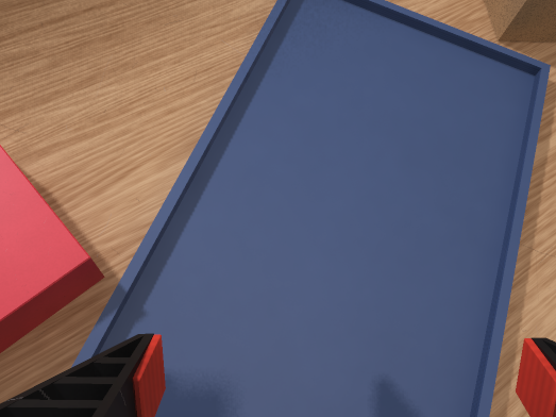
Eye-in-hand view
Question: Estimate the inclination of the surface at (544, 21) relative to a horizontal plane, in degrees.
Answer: 90

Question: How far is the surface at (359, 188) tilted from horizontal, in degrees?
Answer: 0

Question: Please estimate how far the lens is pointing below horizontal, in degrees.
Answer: 66

